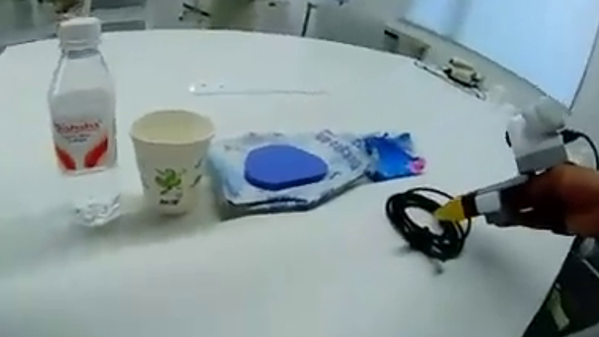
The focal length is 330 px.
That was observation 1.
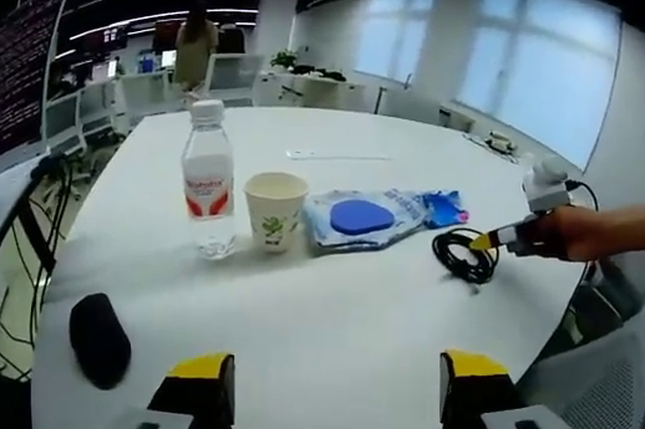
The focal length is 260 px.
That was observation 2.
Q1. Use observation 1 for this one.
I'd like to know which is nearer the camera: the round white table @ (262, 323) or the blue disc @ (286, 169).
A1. Between the round white table @ (262, 323) and the blue disc @ (286, 169), the lens is nearest to the round white table.

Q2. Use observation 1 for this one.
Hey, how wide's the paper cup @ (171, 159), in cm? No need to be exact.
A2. The paper cup @ (171, 159) has a width of 6 centimetres.

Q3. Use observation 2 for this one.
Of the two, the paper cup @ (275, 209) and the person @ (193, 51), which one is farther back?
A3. Of the two, the paper cup @ (275, 209) and the person @ (193, 51), the farther is the person.

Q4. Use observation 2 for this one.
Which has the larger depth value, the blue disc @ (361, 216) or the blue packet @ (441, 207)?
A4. Ranking the blue disc @ (361, 216) and the blue packet @ (441, 207) by depth, the farther comes out as the blue packet.

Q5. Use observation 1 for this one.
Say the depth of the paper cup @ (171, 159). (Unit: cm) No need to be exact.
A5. The range from the camera to the paper cup @ (171, 159) is 26 centimetres.

